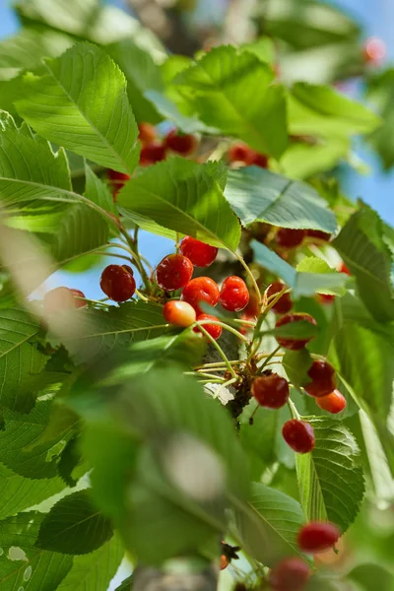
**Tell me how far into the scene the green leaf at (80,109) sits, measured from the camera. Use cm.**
That's 60.0 centimeters.

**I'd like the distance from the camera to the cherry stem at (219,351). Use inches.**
21.5 inches, roughly.

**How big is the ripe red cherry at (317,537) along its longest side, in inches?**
It's about 0.8 inches long.

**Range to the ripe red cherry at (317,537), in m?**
The camera is 0.450 meters from the ripe red cherry at (317,537).

